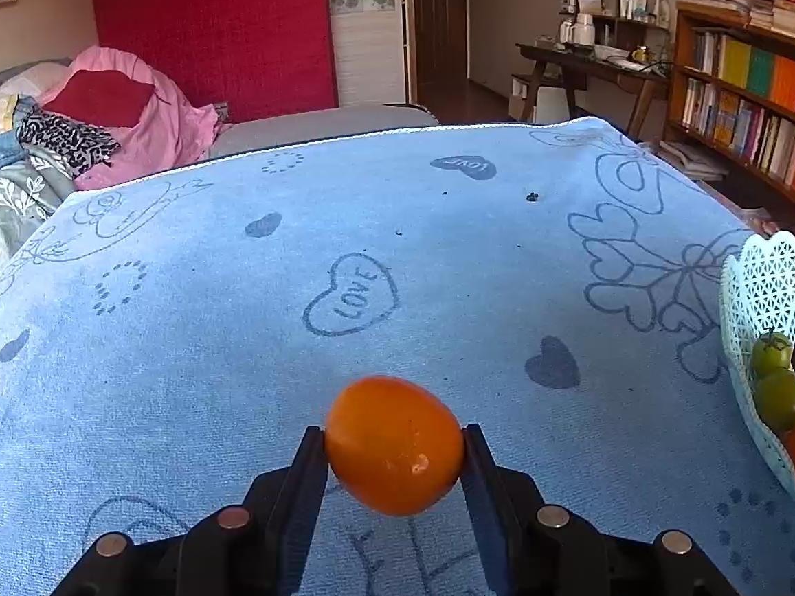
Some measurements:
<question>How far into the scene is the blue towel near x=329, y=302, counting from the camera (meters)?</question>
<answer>0.258 m.</answer>
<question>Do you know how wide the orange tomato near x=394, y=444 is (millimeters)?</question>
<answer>40 mm.</answer>
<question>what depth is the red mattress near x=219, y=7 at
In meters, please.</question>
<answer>2.102 m.</answer>
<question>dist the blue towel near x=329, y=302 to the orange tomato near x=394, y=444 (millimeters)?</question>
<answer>165 mm.</answer>
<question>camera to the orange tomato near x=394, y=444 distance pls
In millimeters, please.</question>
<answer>104 mm.</answer>
